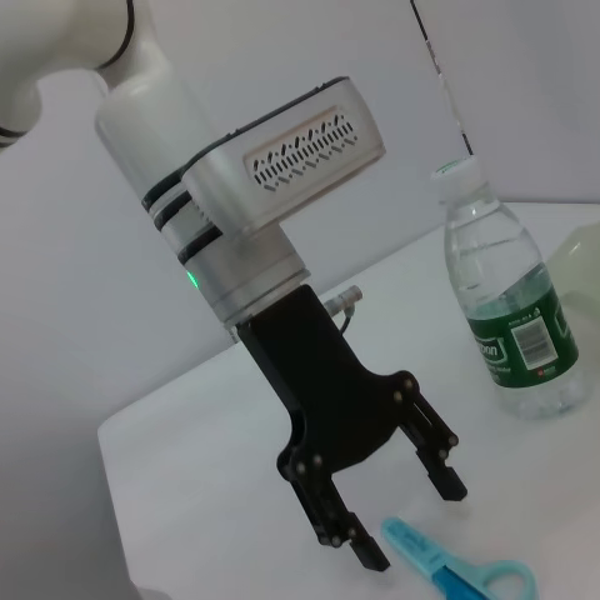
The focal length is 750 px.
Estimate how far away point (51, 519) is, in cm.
92.4
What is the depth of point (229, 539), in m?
0.546
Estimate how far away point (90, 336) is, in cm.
91.5
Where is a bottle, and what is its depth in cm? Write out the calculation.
Location: (501, 281)
Endpoints: (453, 162), (554, 415)
Span in the image = sqrt((554 - 453)**2 + (415 - 162)**2) = 272 px
Physical span ~ 18.2 cm
Distance from the camera = focal length * physical span / span in the image = 750 * 18.2 / 272 = 50.2 cm
